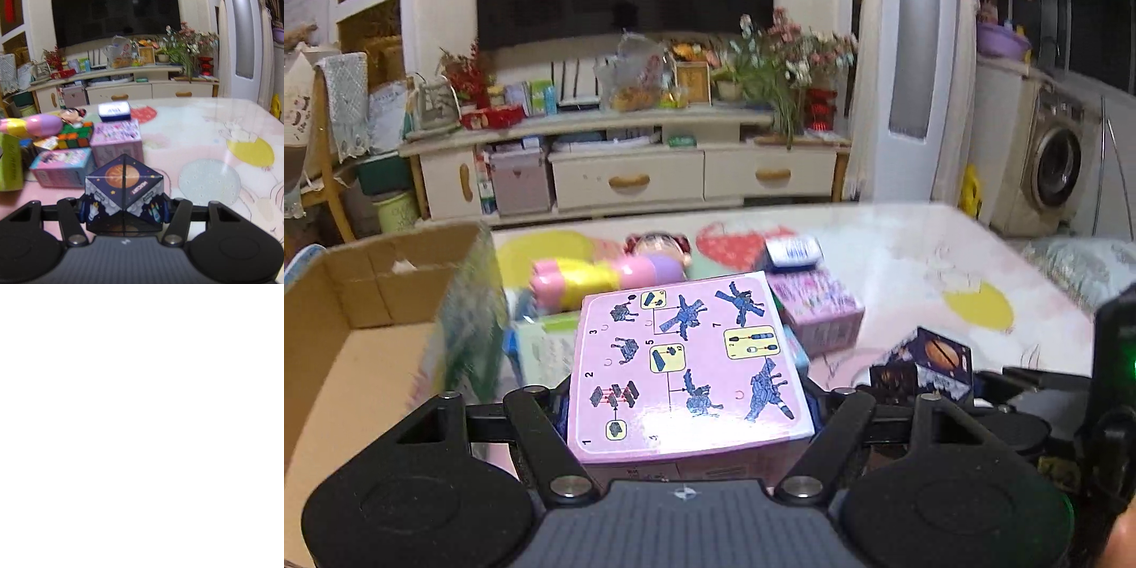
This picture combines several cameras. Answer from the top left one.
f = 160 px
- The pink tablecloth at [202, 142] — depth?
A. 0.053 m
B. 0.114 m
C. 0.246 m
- C.
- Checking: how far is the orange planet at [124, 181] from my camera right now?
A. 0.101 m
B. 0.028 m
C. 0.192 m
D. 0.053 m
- A.
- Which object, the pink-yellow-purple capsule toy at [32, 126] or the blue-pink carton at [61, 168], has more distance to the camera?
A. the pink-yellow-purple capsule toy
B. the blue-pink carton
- A.
